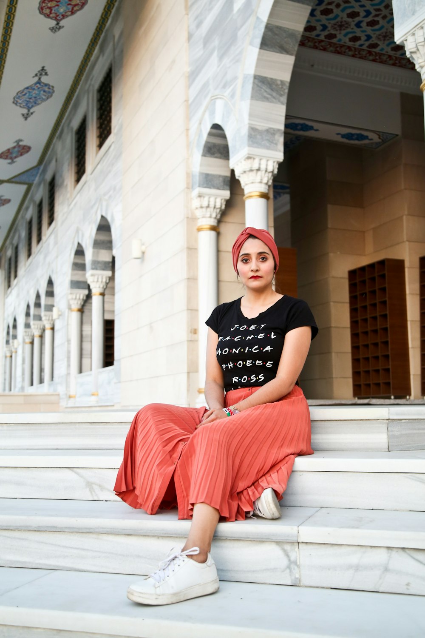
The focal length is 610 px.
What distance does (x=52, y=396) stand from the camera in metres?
9.44

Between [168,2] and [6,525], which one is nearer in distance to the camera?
[6,525]

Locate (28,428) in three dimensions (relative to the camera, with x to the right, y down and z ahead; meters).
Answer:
(-0.93, 0.55, 3.08)

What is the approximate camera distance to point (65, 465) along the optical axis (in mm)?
2373

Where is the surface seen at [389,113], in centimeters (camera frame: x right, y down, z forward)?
(206, -239, 714)

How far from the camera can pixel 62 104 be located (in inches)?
436

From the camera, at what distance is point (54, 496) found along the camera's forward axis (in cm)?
239

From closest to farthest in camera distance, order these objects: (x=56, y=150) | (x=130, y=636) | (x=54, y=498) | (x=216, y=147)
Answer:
(x=130, y=636), (x=54, y=498), (x=216, y=147), (x=56, y=150)

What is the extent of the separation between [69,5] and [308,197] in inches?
156

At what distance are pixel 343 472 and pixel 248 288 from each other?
755 millimetres

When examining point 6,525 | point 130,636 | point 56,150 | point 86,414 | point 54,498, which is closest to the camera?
point 130,636

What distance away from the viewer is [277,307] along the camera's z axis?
2252 mm

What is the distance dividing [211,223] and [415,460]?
3.84 meters

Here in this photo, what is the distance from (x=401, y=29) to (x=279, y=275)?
361 cm

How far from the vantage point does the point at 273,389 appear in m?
2.06

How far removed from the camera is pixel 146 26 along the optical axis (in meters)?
7.12

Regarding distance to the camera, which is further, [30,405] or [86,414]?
[30,405]

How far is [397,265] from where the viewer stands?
7199 mm

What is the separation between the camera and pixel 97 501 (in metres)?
2.31

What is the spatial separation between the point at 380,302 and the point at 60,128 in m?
8.08

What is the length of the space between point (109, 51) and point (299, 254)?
4011 mm

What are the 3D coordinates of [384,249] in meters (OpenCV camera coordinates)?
(2.16, -0.87, 7.68)

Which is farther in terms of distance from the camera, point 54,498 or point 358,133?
point 358,133
